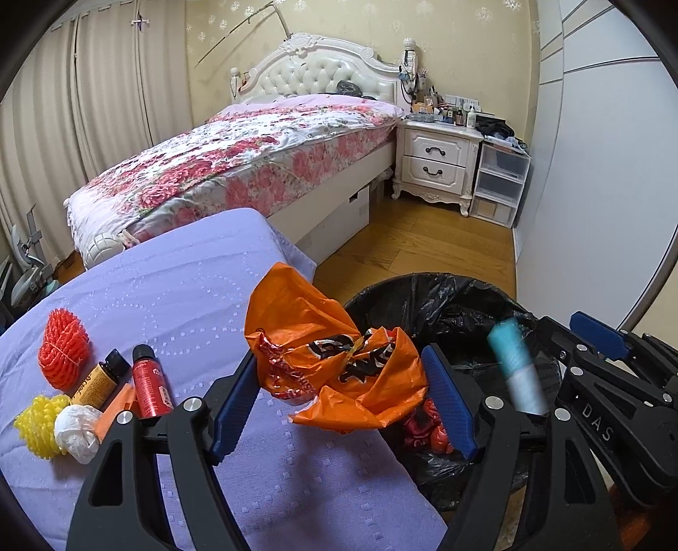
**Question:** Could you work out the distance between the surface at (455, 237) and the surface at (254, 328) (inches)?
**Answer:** 58.2 inches

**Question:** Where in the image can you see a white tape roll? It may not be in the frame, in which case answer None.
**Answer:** None

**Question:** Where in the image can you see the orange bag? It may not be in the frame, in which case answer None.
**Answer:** (331, 360)

